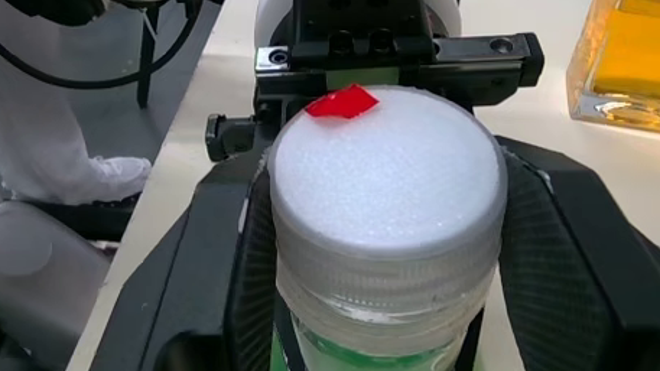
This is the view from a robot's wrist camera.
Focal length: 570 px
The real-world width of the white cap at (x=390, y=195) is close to 3.3 cm.
